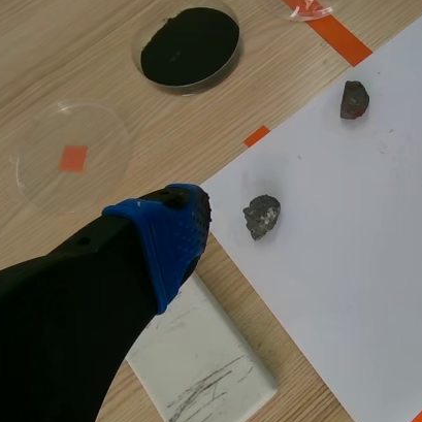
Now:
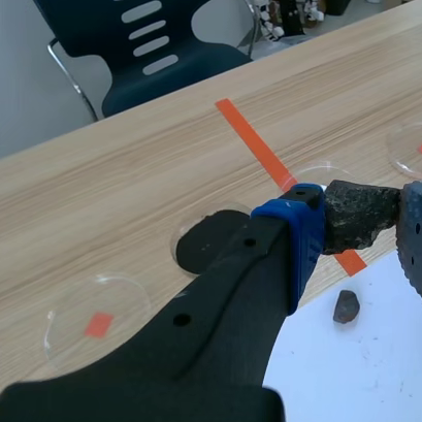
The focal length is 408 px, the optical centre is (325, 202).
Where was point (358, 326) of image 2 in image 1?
[371, 121]
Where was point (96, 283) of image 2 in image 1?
[57, 114]
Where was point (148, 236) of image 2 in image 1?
[103, 53]
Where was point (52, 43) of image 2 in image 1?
out of view
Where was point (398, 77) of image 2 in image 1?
out of view
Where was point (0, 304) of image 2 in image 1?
out of view
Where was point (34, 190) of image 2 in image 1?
out of view
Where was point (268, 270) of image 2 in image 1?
on the gripper
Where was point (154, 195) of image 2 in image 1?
[97, 2]
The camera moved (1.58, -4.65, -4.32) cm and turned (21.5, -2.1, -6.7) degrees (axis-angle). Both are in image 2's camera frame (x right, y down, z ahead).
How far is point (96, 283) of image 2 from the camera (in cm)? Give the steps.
In image 1: (57, 114)
Lens distortion: too large to triangulate
Estimated depth ≈ 38.0 cm
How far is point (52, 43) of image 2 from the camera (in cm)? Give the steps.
In image 1: out of view, so can't triangulate
Estimated depth ≈ 90.1 cm
